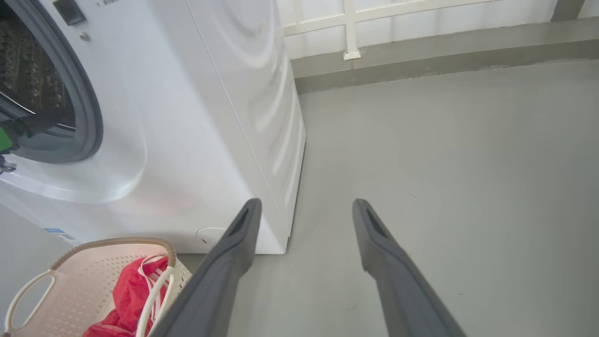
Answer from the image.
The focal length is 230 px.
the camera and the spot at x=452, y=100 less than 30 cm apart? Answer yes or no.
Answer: No
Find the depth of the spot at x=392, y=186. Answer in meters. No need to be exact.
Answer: Roughly 0.52 m.
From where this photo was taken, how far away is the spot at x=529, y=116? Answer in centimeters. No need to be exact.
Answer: Somewhere near 58 cm.
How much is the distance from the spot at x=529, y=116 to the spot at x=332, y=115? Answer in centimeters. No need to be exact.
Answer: Just about 53 cm.
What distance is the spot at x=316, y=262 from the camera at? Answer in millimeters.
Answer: Estimated at 426 mm.
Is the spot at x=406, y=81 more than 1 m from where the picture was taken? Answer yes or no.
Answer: No
